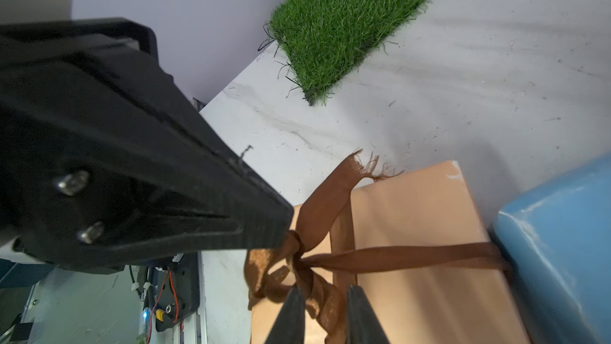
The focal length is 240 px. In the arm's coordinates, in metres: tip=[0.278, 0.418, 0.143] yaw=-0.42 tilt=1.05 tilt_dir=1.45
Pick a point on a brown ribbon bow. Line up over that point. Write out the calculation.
Brown ribbon bow: at (463, 254)
Going straight down, the gripper lands at: (394, 304)
Offset right in the picture ≈ 0.055 m
Offset up in the picture ≈ 0.021 m
Picture right, in the arm's axes = (cos(yaw), sin(yaw)) = (cos(-0.42), sin(-0.42)) = (0.913, -0.408)
Picture up, in the arm's axes = (-sin(yaw), cos(yaw)) = (0.408, 0.913)
Move = offset right × picture right + offset up × picture up = 0.055 × (0.913, -0.408) + 0.021 × (0.408, 0.913) = (0.059, -0.003) m
Goal = tip + move = (0.278, 0.418) + (0.059, -0.003) = (0.337, 0.415) m
Length of the move = √(0.059² + (-0.003)²) = 0.059 m
Lined up to begin with (within 0.02 m)? 0.059 ≥ 0.02, so no
